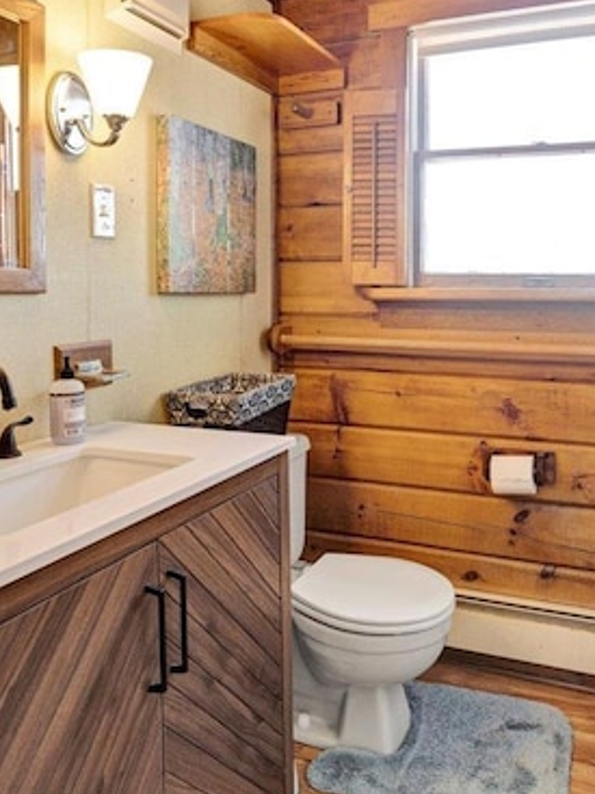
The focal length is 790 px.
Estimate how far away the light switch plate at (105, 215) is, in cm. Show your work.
Edge pixels: (103, 185), (103, 239)
Real span ≈ 12.7 cm
Span in the image = 239 - 185 = 54 px
Depth = focal length * real span / span in the image = 790 * 12.7 / 54 = 185.8 cm
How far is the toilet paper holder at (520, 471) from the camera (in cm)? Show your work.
Edge pixels: (485, 474), (555, 474)
Real span ≈ 21.4 cm
Span in the image = 555 - 485 = 70 px
Depth = focal length * real span / span in the image = 790 * 21.4 / 70 = 241.5 cm
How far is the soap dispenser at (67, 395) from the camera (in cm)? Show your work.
Edge pixels: (65, 356), (68, 445)
Real span ≈ 18.6 cm
Span in the image = sqrt((68 - 65)^2 + (445 - 356)^2) = 89 px
Depth = focal length * real span / span in the image = 790 * 18.6 / 89 = 165.1 cm
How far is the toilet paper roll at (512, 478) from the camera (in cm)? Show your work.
Edge pixels: (487, 475), (536, 475)
Real span ≈ 14.5 cm
Span in the image = 536 - 487 = 49 px
Depth = focal length * real span / span in the image = 790 * 14.5 / 49 = 233.8 cm
